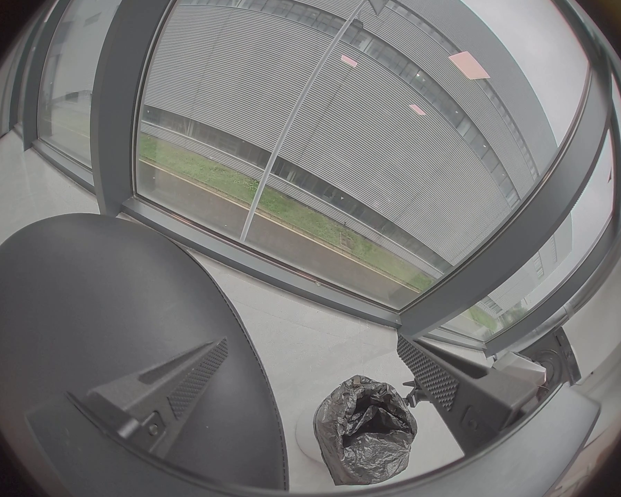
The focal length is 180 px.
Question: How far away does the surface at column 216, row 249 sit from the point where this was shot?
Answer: Around 599 mm

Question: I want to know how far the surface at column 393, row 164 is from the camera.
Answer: Around 455 mm

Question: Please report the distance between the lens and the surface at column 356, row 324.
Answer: Around 738 mm

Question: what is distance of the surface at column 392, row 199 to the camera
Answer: Around 521 mm

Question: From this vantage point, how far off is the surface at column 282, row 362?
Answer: Around 492 mm

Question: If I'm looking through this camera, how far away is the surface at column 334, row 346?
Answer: Around 617 mm

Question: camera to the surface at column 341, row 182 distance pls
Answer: Around 504 mm

